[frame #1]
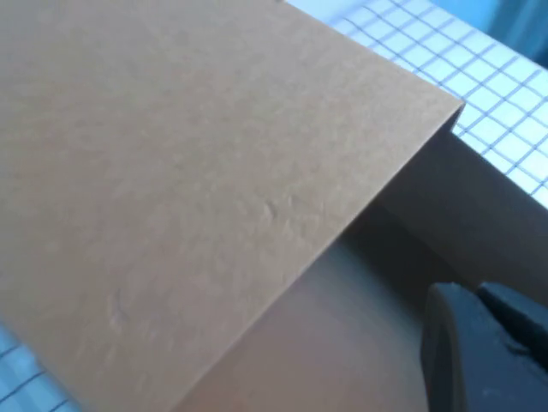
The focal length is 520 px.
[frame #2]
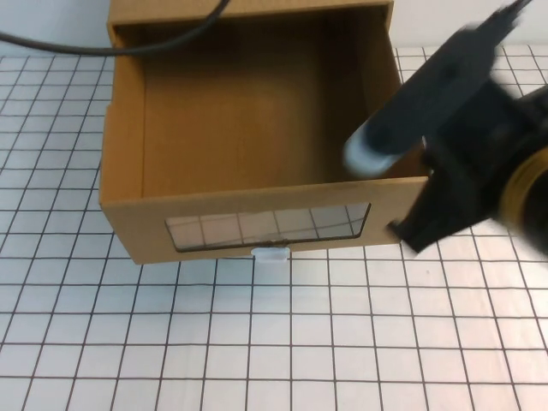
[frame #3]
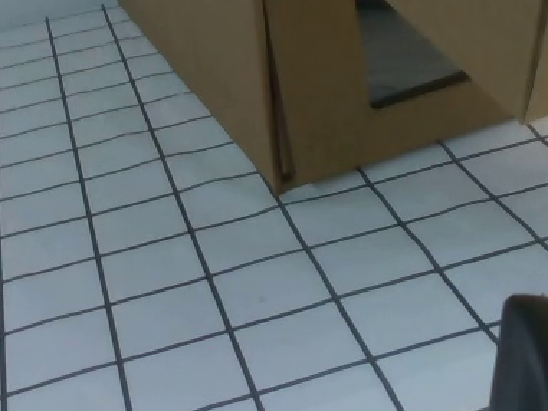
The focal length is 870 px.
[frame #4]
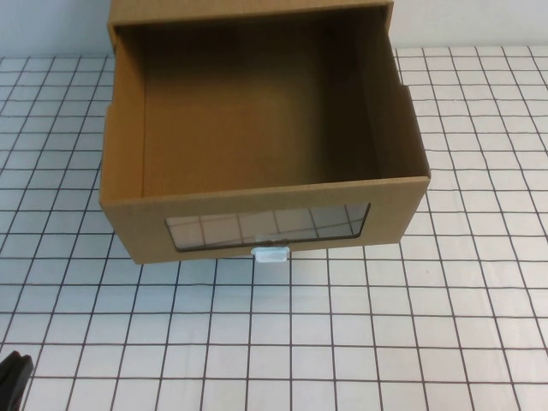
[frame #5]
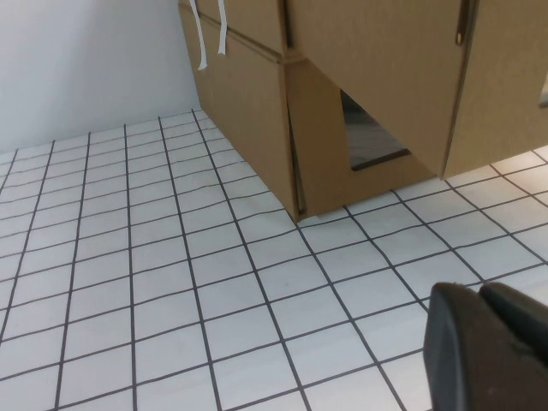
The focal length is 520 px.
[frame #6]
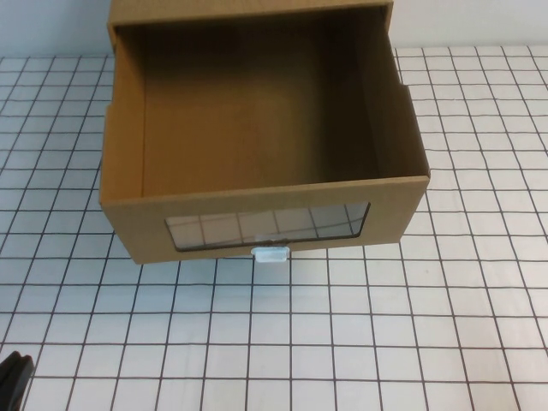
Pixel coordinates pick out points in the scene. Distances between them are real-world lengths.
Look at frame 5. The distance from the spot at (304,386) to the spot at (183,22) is 49.7 cm.
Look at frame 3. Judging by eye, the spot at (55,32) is 70.5 cm from the camera.
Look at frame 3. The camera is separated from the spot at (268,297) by 38.6 cm.
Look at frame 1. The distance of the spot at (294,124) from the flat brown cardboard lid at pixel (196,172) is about 6.7 cm.
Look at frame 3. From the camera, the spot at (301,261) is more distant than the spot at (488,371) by 7.1 cm.
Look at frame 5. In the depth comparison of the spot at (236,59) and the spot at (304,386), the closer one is the spot at (304,386).
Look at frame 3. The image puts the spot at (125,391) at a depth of 35.2 cm.
